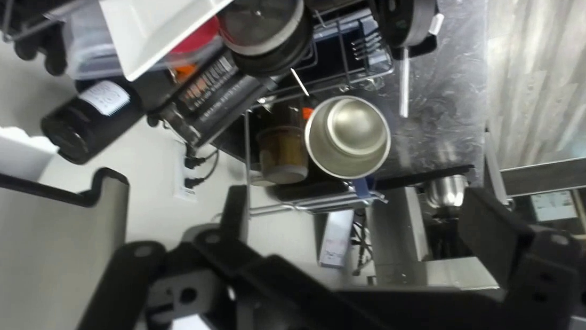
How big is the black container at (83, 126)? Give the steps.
True size ≈ 12.6 cm
Edge pixels: (57, 145), (134, 89)
Size in pixels = sqrt((134 - 57)^2 + (145 - 89)^2) = 95 px
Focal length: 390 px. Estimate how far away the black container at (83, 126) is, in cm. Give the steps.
Depth = focal length * true size / size in pixels = 390 * 12.6 / 95 = 51.7 cm
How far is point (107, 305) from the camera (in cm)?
8.7
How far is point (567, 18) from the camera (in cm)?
221.1
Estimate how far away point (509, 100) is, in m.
3.181
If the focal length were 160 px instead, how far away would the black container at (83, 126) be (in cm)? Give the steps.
Depth = focal length * true size / size in pixels = 160 * 12.6 / 95 = 21.2 cm
